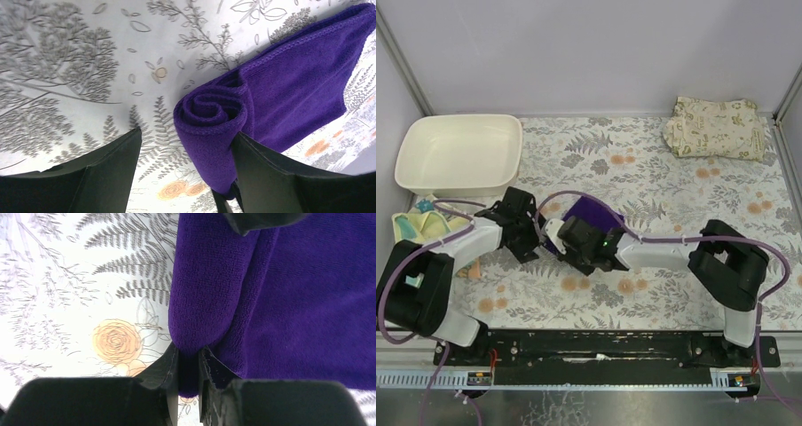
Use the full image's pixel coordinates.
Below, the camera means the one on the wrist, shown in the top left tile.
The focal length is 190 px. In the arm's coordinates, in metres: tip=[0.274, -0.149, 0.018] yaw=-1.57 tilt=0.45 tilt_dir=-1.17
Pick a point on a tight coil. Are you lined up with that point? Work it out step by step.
Tight coil: at (213, 118)
Where the gripper would land: (185, 133)
Gap right in the image ~ 0.015 m
Gap up in the image ~ 0.020 m
Image right, in the arm's axes = (cos(yaw), sin(yaw)) = (cos(-1.57), sin(-1.57)) = (0.001, -1.000)
Image up, in the arm's axes = (-sin(yaw), cos(yaw)) = (1.000, 0.001)
Move = gap right * image right + gap up * image up = 0.015 * (0.001, -1.000) + 0.020 * (1.000, 0.001) = (0.020, -0.015) m
Goal = tip + move = (0.274, -0.149) + (0.020, -0.015) = (0.294, -0.164) m
Distance to move = sqrt(0.020**2 + (-0.015)**2) = 0.025 m
Lined up (within 0.02 m)? 0.025 >= 0.02, so no
